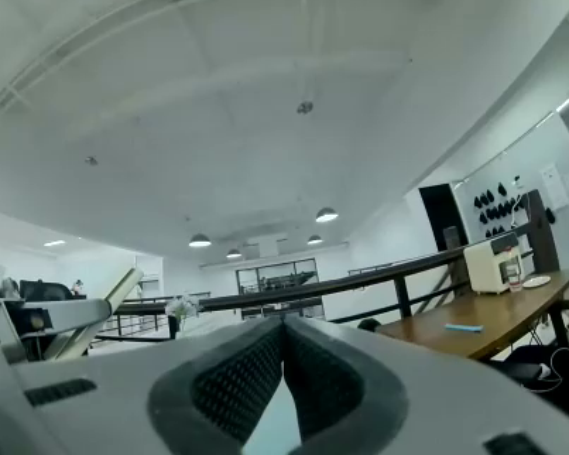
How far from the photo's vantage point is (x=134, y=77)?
6.120ft

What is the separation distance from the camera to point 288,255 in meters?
7.177

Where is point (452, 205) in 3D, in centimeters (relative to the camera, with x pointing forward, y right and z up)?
(378.7, 353.1, 42.2)

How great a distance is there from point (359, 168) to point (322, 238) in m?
2.889

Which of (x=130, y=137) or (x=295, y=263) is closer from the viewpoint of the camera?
(x=130, y=137)

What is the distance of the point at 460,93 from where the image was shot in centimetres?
163.9

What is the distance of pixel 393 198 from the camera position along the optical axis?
3.574 metres

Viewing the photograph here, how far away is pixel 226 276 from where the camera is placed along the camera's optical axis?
726.1cm

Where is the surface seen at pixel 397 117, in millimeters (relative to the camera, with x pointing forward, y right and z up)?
(2807, 1741, 1664)

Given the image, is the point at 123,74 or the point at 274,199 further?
the point at 274,199

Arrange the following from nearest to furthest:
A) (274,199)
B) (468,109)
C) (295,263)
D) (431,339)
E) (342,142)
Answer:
(431,339), (468,109), (342,142), (274,199), (295,263)

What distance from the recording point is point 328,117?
3.192 meters

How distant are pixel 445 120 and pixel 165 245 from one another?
6327mm

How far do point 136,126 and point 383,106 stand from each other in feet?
12.730

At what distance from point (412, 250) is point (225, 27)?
14.900ft

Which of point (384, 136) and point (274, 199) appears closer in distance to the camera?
point (384, 136)

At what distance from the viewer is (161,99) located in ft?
7.502

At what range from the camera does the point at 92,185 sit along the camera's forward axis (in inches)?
122.89

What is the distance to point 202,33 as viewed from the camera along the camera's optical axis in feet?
5.351

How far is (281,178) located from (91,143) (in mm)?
3692

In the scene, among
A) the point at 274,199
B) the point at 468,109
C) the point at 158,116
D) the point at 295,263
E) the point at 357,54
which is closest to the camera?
the point at 468,109

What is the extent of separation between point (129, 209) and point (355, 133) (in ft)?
16.033

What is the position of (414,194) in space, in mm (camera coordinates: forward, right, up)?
(3713, 2510, 620)
